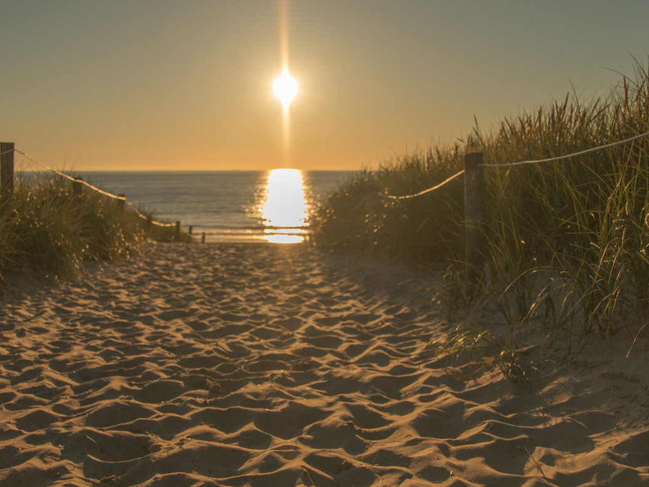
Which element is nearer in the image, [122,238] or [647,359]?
[647,359]

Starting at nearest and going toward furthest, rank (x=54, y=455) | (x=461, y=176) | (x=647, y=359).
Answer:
(x=54, y=455) → (x=647, y=359) → (x=461, y=176)

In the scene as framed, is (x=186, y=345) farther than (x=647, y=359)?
Yes

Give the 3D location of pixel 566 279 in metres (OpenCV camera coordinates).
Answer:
(1.51, 0.23, 3.43)

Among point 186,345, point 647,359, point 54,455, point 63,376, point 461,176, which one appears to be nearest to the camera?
point 54,455

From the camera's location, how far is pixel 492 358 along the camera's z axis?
340 centimetres

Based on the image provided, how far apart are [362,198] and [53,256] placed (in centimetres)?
527

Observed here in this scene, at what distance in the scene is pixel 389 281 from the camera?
6234mm

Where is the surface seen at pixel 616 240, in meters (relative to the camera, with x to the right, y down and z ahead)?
(1.58, -0.02, 3.01)

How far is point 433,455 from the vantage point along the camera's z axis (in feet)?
7.84

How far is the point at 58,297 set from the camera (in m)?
5.47

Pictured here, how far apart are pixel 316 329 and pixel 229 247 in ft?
21.9

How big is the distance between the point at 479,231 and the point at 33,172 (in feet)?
20.3

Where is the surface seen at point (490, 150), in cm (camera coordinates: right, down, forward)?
(189, -107, 628)

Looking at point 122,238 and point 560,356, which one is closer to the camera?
point 560,356

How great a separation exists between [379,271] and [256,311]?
211cm

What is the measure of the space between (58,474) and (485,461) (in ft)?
6.02

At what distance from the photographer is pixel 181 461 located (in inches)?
91.0

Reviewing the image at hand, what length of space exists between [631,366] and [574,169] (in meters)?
1.93

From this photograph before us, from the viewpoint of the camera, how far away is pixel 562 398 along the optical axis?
2.86 m

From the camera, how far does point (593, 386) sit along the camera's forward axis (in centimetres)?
286

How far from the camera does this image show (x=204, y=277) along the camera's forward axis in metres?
7.21

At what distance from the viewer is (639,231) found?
2.91 meters
